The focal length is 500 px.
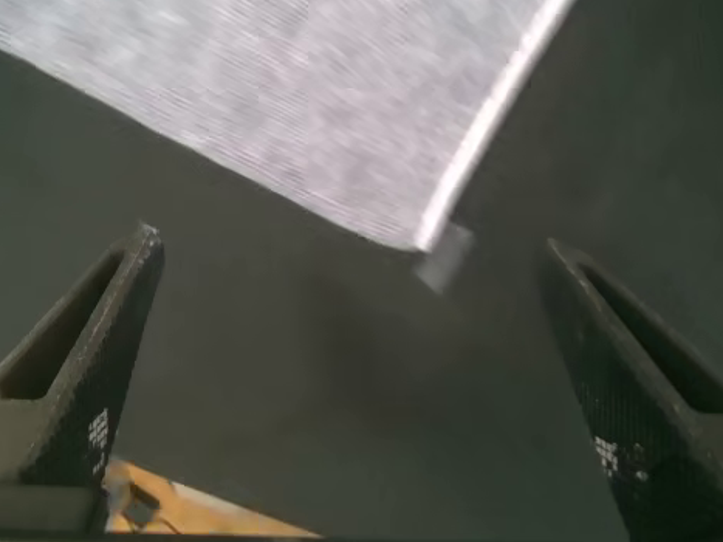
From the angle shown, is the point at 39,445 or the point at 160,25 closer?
the point at 39,445

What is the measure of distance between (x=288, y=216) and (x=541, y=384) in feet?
0.470

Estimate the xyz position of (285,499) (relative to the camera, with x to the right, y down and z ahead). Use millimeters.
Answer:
(-42, 125, 271)

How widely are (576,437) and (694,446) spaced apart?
19.7 centimetres

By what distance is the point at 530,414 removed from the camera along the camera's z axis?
25.4 cm

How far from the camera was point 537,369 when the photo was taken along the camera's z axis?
246 millimetres

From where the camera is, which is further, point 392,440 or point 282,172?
point 392,440

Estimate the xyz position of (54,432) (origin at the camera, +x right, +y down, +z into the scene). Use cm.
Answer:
(-4.5, 2.4, 6.9)

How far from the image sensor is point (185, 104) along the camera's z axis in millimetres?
200

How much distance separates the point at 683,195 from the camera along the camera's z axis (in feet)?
0.722

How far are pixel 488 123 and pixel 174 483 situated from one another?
0.241 m

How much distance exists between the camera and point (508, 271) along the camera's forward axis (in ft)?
0.752

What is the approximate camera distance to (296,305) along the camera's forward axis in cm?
23.3

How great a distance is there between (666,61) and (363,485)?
23.4 centimetres

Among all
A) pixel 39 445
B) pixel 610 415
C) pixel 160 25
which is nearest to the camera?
pixel 39 445

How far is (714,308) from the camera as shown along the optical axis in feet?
0.776

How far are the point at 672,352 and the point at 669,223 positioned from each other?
0.496ft

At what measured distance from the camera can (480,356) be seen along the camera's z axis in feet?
0.798

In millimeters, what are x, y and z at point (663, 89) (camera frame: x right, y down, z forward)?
(115, -70, 206)

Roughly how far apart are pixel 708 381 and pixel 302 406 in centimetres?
19.0

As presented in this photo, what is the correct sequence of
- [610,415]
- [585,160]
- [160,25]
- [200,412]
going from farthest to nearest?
1. [200,412]
2. [585,160]
3. [160,25]
4. [610,415]

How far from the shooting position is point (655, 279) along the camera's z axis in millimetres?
232

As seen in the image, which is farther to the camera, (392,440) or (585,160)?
(392,440)
